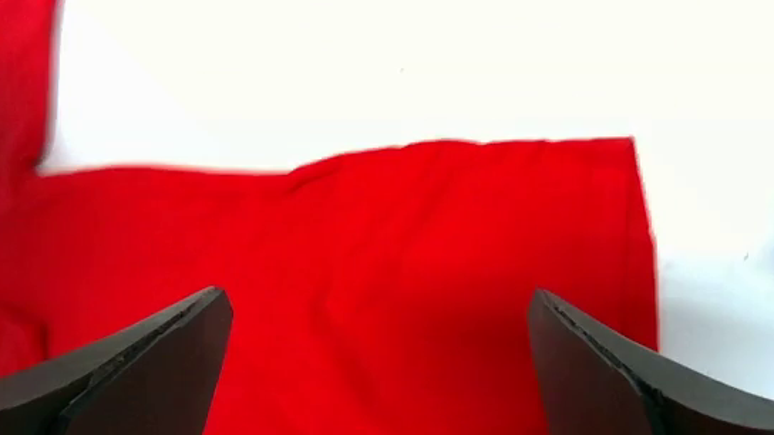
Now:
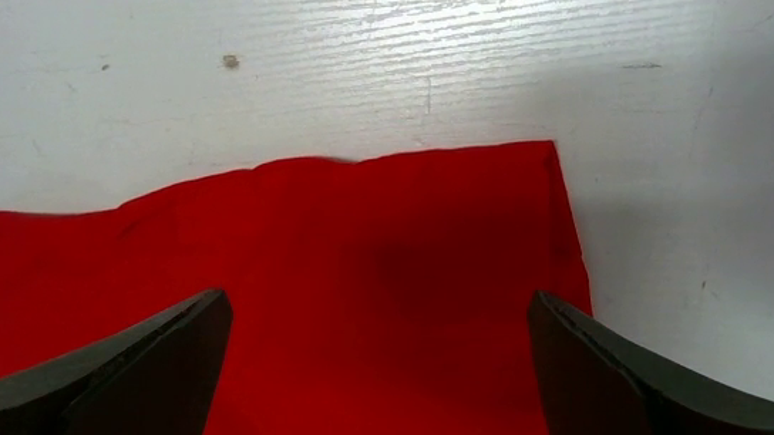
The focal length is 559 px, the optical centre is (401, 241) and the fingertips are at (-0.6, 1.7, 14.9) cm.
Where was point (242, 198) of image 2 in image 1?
[390, 169]
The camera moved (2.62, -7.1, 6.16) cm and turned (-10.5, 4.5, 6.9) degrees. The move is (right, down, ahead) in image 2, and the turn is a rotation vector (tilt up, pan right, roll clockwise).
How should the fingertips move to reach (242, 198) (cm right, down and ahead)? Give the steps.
Match in image 1: (390, 169)
Lens distortion: small
Without the rotation = (390, 169) rotated by (10.5, -4.5, -6.9) degrees = (329, 65)
Disparity in y = 65 - 198 = -133 px
Pixels from centre = 65 - 241 = -176 px
Depth = (focal length * move down - pixels from centre * move ahead) / disparity = (559 * (-7.1) - (-176) * 6.16) / (-133) = (-3968.9 - (-1084.16)) / (-133) = -2884.74 / (-133) = 21.7 cm
Right of the camera = (x - centre x) * depth / focal length = (242 - 401) * 21.7 / 559 = -6.2 cm
Down from the camera = (y - centre y) * depth / focal length = (198 - 241) * 21.7 / 559 = -1.7 cm
Offset = (right, down, depth) - fingertips = (-6.2, -1.7, 21.7) - (-0.6, 1.7, 14.9) = (-5.6, -3.4, 6.8) cm
Between the fingers? no
